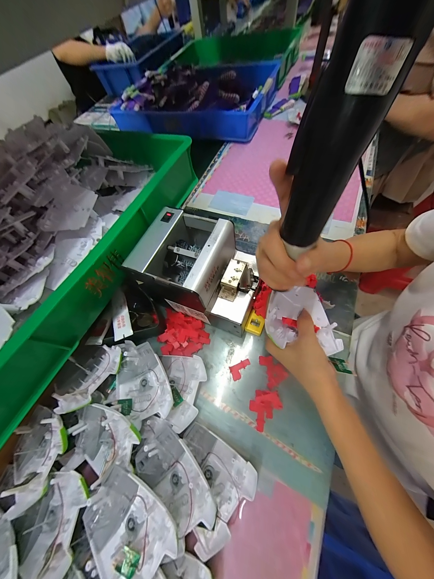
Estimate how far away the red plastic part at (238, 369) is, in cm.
31.3
